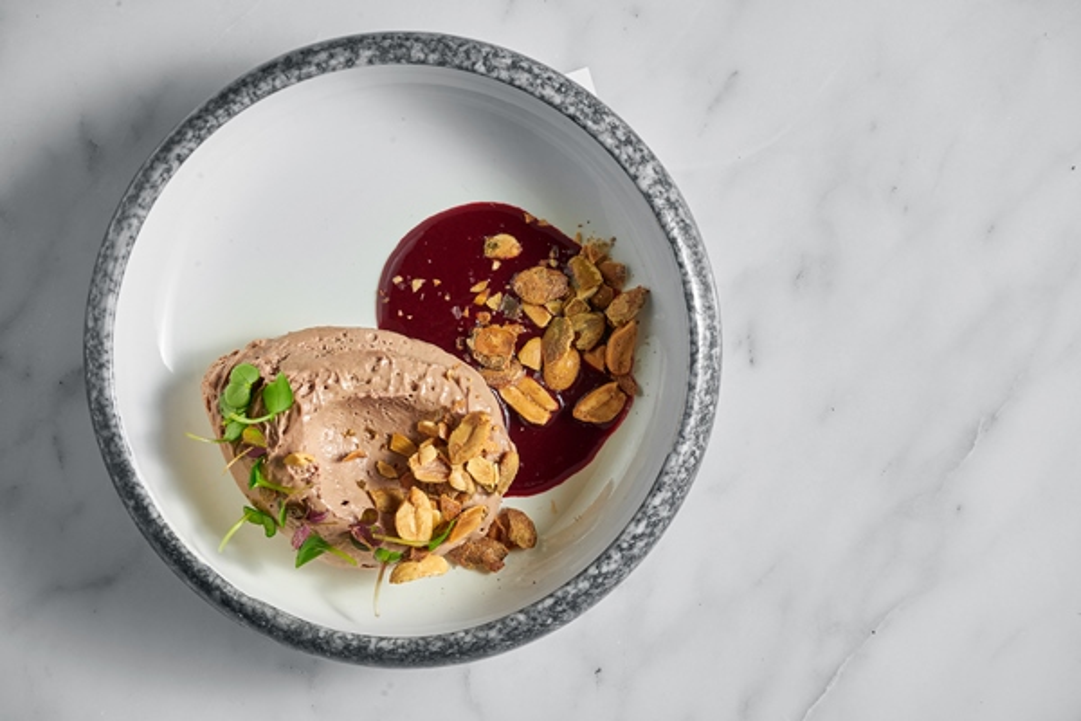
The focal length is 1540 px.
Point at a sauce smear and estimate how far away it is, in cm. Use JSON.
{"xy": [453, 318], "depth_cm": 45.5}
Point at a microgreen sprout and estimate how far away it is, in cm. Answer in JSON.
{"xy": [245, 397], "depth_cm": 42.1}
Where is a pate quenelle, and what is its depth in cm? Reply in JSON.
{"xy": [372, 446], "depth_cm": 43.5}
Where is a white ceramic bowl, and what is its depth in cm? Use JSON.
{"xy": [323, 260], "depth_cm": 45.3}
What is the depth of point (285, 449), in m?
0.421
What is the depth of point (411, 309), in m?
0.455
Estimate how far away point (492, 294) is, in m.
0.455
